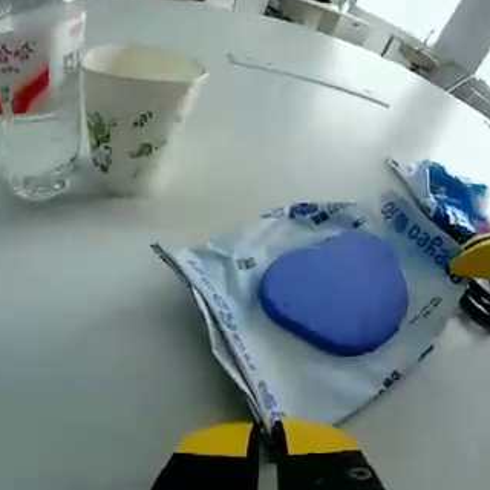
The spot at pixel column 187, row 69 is 7.5 cm above the table.
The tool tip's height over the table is 1.9 cm.
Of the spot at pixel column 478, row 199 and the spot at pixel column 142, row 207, the spot at pixel column 142, row 207 is lower.
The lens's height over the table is 14.3 cm.
